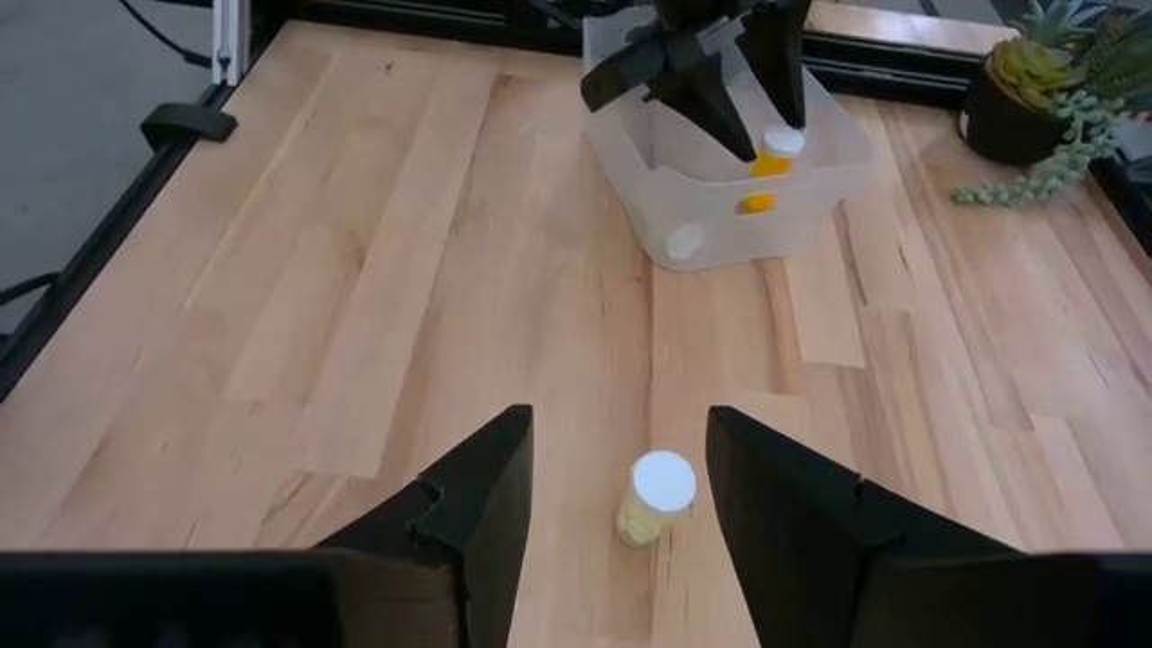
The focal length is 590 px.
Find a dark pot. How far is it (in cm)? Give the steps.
Position in the image: (1014, 134)
Endpoints: (966, 99), (1048, 156)
Span in the image = sqrt((1048 - 966)^2 + (156 - 99)^2) = 100 px
Physical span: about 7.7 cm
Distance from the camera = focal length * physical span / span in the image = 590 * 7.7 / 100 = 45.4 cm
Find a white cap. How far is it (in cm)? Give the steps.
Position in the image: (661, 474)
Endpoints: (632, 482), (695, 482)
Span in the image = 695 - 632 = 63 px
Physical span: about 2.6 cm
Distance from the camera = focal length * physical span / span in the image = 590 * 2.6 / 63 = 24.3 cm
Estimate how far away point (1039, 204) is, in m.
0.472
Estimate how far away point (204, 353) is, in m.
0.321
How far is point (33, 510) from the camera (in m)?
0.266
